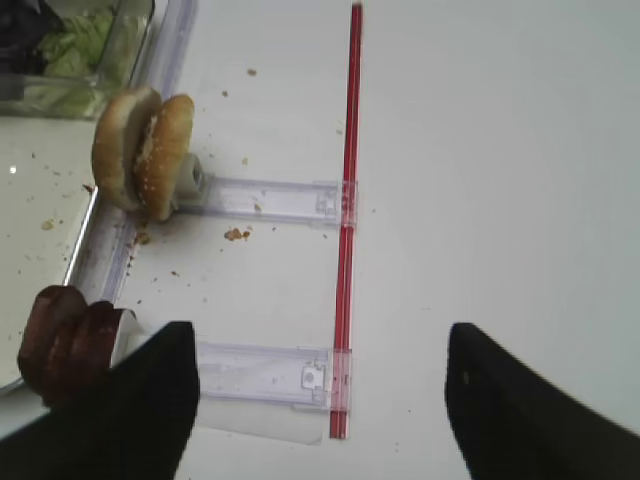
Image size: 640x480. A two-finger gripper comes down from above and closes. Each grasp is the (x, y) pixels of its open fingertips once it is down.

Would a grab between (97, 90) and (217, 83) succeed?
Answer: No

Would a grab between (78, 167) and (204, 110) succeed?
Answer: Yes

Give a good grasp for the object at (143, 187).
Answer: [[80, 164], [211, 117]]

